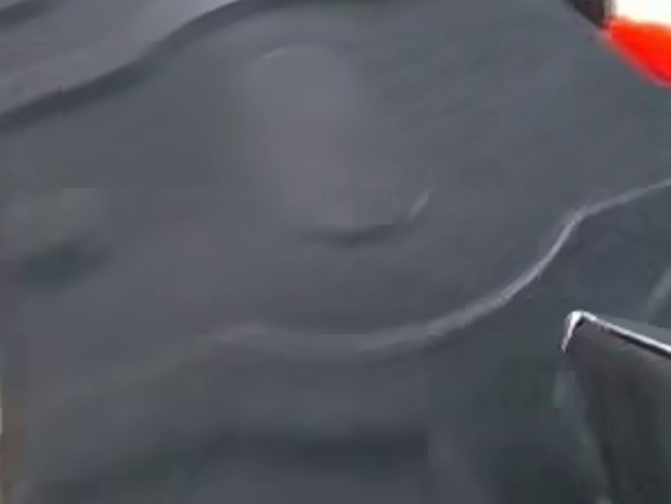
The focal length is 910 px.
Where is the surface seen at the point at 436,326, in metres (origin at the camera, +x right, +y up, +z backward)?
(0.014, -0.010, -0.128)

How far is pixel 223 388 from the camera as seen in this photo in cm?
12.3

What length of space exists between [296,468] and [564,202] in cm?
6.0

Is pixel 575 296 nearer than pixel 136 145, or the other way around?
pixel 575 296

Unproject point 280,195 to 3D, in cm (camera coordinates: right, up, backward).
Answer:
(-0.9, 0.9, -15.4)

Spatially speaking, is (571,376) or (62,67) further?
(62,67)

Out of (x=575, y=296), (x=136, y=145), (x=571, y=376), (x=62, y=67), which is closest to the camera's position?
(x=571, y=376)

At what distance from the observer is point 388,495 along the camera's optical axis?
11.0cm

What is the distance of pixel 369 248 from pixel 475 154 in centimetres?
2.8

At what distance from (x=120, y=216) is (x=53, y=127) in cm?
4.0

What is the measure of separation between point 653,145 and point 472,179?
0.094ft

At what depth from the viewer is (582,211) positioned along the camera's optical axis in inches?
5.59

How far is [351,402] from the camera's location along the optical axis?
0.391ft

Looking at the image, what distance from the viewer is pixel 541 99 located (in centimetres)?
16.6

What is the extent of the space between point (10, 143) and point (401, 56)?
0.083m

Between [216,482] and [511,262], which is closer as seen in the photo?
[216,482]

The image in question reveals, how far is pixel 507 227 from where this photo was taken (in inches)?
5.54

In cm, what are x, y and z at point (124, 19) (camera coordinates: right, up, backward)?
(-5.0, 5.5, -21.3)

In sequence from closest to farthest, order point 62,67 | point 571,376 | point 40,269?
point 571,376 → point 40,269 → point 62,67

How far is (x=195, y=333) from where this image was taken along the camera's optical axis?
0.434ft

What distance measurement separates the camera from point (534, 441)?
11.3 cm

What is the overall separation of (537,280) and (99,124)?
0.097 meters

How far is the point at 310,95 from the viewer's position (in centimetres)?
17.7
